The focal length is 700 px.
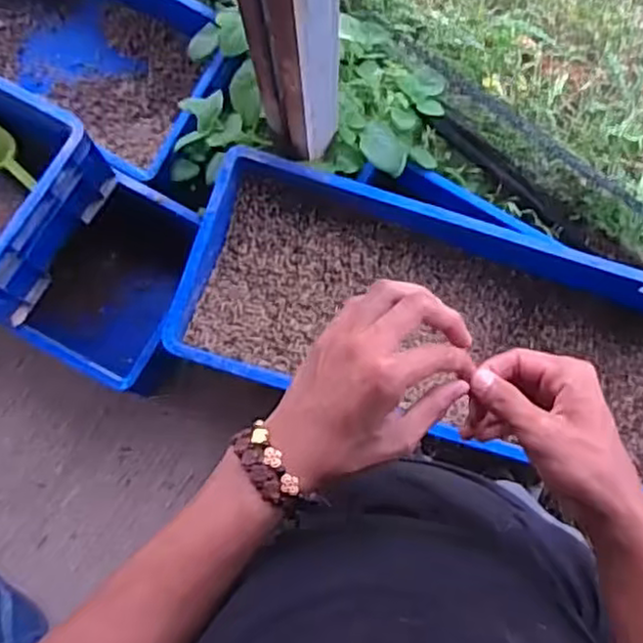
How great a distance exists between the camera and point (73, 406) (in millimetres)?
1398

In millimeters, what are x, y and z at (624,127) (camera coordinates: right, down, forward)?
(582, -372, 1292)

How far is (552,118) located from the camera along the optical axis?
1.345 m

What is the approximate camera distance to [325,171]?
3.705ft

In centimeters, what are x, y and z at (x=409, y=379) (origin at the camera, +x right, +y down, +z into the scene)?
(5.2, 3.3, 39.8)

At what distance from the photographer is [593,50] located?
1.370 m

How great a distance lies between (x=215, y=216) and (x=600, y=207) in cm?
78.5

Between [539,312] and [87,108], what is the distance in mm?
990

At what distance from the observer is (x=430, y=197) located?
4.164 ft

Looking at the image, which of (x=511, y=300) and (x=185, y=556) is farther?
(x=511, y=300)

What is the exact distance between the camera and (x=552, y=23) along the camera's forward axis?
1395mm

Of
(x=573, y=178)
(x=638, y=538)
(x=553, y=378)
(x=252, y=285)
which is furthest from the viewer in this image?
(x=573, y=178)

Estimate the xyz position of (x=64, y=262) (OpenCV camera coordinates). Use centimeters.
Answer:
(-48.9, -11.3, 139.0)

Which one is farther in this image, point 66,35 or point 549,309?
point 66,35

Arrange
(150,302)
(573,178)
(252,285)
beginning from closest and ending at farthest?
(252,285) < (573,178) < (150,302)

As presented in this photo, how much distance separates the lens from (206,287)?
1.142 meters

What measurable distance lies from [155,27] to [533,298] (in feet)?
3.051

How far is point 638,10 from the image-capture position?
146.1 centimetres

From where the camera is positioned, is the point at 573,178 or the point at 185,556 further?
the point at 573,178

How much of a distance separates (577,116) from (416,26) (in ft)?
1.176

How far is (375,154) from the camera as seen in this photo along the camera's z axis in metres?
1.191

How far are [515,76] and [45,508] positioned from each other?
4.106 feet

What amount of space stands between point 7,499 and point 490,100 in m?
1.206
